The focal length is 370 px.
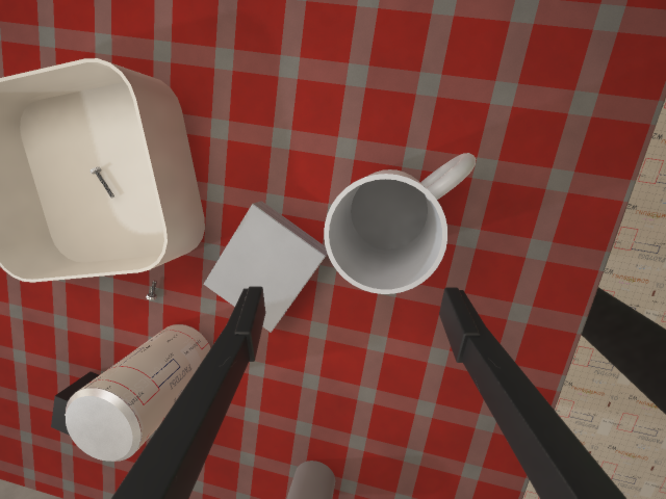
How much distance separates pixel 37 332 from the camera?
16.87 inches

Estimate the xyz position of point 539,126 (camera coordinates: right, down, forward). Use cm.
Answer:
(16.4, -9.8, 29.2)

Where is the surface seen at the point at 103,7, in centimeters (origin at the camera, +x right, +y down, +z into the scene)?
(-20.6, -21.7, 32.9)

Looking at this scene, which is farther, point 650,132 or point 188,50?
point 188,50

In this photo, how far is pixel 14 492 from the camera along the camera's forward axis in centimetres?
72.9

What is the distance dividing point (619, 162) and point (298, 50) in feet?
0.900

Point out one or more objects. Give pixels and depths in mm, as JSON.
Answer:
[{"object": "can", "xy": [134, 394], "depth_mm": 286}, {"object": "bolt", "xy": [152, 293], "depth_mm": 382}, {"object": "box", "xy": [266, 261], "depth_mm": 332}, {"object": "bin", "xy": [73, 201], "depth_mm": 376}, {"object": "mug", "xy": [391, 227], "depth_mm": 326}]

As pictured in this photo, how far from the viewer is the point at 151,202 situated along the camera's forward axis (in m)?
0.361

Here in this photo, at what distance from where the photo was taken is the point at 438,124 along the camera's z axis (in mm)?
304

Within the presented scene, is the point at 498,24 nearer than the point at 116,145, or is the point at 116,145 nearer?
the point at 498,24

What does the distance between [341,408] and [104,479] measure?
1.103 feet

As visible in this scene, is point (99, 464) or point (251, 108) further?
point (99, 464)

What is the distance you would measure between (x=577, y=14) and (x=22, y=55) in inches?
19.12

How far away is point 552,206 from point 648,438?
1.474 m

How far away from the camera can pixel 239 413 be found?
40.6cm

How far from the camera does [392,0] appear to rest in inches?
11.37

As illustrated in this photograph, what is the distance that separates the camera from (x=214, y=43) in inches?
12.57

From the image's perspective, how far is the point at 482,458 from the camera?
368 mm
